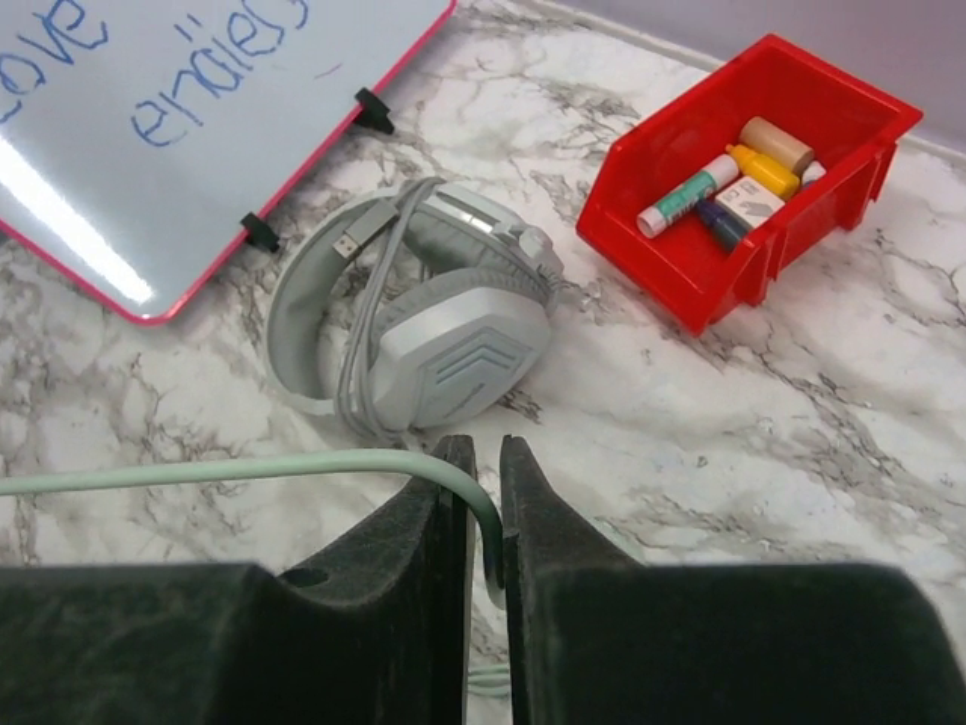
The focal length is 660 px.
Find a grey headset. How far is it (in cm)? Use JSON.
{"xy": [443, 348], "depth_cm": 36.1}
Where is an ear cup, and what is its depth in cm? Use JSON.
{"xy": [443, 287], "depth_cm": 36.9}
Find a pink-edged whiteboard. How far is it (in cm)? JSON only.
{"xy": [118, 121], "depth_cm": 49.6}
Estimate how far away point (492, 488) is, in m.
0.412
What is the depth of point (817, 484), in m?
0.372
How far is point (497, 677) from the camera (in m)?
0.359
